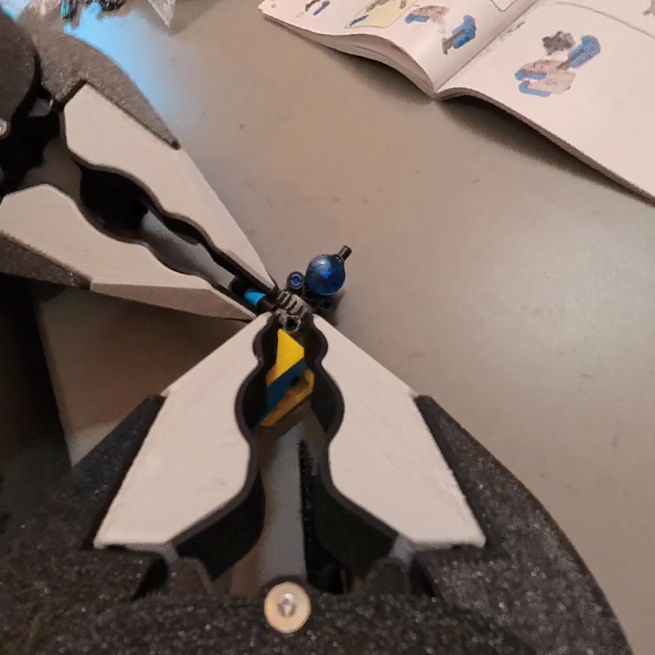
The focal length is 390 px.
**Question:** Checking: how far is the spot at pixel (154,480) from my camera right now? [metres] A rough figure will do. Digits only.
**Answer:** 0.07

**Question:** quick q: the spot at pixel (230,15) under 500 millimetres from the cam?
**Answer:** yes

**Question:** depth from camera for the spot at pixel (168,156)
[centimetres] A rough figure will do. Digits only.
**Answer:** 15

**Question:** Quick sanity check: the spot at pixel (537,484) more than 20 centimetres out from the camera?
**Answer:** no

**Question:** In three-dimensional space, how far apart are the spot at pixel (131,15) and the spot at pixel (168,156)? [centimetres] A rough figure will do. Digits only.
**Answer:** 35

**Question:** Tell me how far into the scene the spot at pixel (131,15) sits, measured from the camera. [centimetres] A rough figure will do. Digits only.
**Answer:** 38

